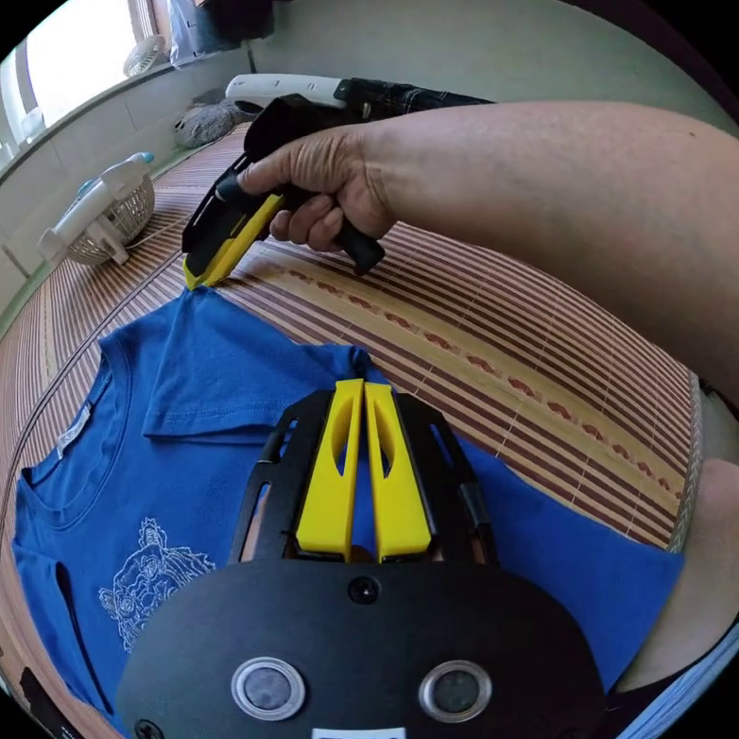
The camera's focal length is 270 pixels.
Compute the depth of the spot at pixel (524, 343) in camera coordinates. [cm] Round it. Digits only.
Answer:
28
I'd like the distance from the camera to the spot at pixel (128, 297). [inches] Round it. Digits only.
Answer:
14
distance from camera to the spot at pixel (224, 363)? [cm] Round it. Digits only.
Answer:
26
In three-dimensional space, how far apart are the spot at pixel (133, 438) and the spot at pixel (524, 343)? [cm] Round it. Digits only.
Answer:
47
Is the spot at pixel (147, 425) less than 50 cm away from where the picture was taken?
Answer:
Yes
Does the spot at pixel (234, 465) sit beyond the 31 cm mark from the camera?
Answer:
No
